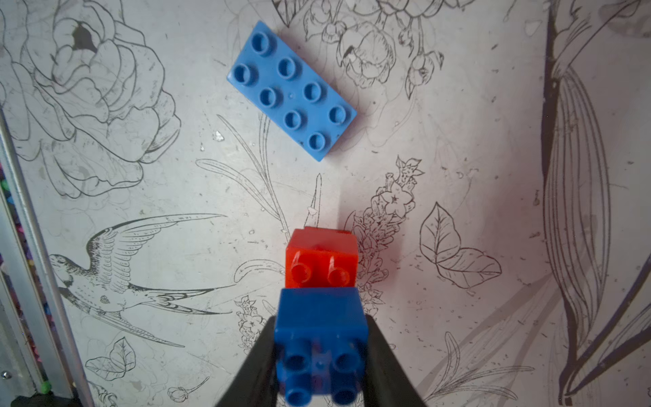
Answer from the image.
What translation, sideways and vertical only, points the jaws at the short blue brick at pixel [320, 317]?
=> Left 0.0 cm, up 1.7 cm
